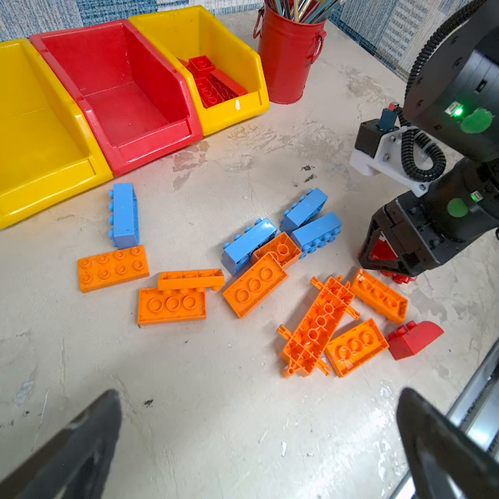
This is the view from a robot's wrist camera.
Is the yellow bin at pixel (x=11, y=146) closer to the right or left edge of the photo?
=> Left
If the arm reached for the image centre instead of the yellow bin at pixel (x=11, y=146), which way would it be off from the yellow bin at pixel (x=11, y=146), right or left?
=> Right
